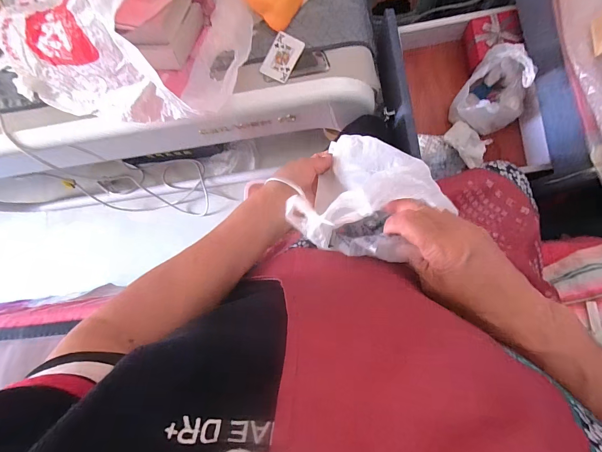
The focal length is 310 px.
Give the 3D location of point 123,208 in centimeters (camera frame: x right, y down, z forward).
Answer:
(-57.4, -5.7, 98.7)

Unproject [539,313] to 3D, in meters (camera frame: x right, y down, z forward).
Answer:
(0.169, 0.062, 0.217)

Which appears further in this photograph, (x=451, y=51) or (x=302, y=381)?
(x=451, y=51)

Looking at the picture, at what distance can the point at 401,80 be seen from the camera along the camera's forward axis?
0.609 meters

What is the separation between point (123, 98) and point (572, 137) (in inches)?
28.72

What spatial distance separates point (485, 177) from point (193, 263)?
425 mm

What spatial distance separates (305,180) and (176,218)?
0.766 metres

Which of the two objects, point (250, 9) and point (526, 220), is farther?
point (250, 9)

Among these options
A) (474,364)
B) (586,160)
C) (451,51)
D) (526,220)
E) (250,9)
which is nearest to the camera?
(474,364)

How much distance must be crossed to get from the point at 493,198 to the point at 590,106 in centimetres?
21.0

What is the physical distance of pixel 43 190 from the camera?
100.5cm

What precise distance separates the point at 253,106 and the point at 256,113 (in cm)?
1.7

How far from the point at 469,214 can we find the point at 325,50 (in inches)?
15.51

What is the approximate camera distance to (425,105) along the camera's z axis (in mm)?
712

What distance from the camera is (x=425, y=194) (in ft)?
0.879

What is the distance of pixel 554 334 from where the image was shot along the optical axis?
0.694 feet

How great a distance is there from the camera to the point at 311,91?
22.20 inches

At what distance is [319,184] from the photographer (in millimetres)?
386

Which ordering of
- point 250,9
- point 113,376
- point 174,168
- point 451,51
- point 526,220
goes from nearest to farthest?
point 113,376
point 526,220
point 250,9
point 451,51
point 174,168

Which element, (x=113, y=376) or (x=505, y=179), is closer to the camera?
(x=113, y=376)

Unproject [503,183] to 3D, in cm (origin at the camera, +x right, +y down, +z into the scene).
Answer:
(30.6, -6.4, 46.3)

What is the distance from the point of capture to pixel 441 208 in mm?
255

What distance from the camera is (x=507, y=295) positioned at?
217 mm
